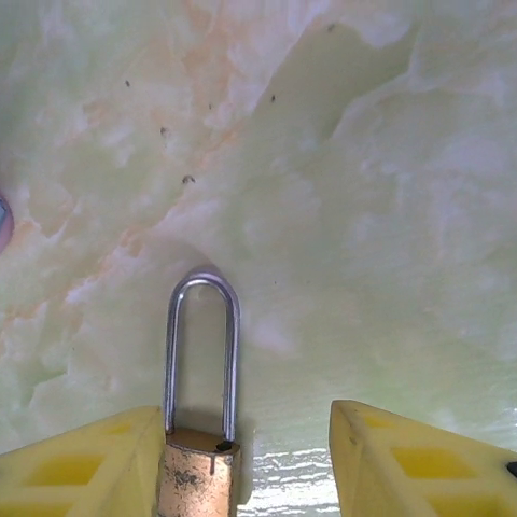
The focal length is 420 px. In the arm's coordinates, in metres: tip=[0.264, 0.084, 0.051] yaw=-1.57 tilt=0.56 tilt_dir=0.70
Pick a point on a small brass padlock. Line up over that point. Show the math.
Small brass padlock: at (198, 473)
Where the gripper would land: (294, 374)
Gap right in the picture ≈ -0.027 m
Gap up in the picture ≈ -0.029 m
Picture right, in the arm's axes = (cos(yaw), sin(yaw)) = (cos(-1.57), sin(-1.57)) = (0.001, -1.000)
Picture up, in the arm's axes = (-sin(yaw), cos(yaw)) = (1.000, 0.001)
Move = gap right · picture right + gap up · picture up = -0.027 · (0.001, -1.000) + (-0.029) · (1.000, 0.001) = (-0.029, 0.027) m
Target = tip + move = (0.264, 0.084) + (-0.029, 0.027) = (0.235, 0.111) m
Length of the move = √((-0.029)² + 0.027²) = 0.040 m
Lined up to begin with (within 0.02 m)? 0.040 ≥ 0.02, so no
